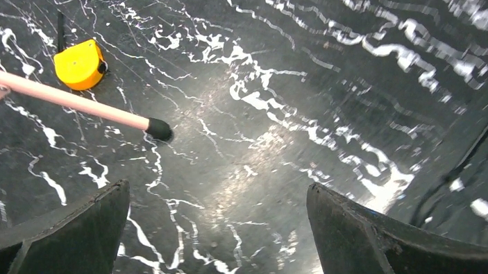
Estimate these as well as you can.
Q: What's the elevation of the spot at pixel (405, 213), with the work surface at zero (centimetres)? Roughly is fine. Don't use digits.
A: Zero centimetres
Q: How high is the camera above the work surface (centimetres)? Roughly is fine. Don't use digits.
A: Thirty-two centimetres
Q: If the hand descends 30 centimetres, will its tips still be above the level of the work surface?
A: No
